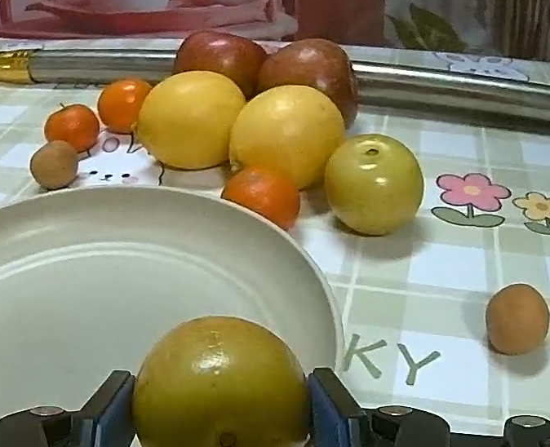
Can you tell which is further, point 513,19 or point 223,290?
point 513,19

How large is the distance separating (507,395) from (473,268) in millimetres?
75

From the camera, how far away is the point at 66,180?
33.4 cm

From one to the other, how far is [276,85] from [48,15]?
580 mm

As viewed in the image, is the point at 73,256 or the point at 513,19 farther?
the point at 513,19

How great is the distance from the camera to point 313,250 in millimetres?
285

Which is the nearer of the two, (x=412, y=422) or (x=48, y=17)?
(x=412, y=422)

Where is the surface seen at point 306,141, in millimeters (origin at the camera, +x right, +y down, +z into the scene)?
(16, -40, 300)

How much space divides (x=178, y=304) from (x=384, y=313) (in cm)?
8.5

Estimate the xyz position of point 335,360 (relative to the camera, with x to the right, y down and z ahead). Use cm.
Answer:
(2.0, 4.3, 19.0)

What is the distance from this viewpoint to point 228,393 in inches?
4.80

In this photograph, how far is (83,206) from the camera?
0.916ft

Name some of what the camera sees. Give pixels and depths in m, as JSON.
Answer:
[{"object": "dull yellow-green round fruit", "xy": [222, 403], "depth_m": 0.121}]

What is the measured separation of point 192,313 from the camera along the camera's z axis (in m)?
0.242

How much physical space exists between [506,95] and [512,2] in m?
0.379

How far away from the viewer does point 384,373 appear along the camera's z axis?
221mm

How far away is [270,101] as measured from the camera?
0.308 meters

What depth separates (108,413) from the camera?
0.109 metres
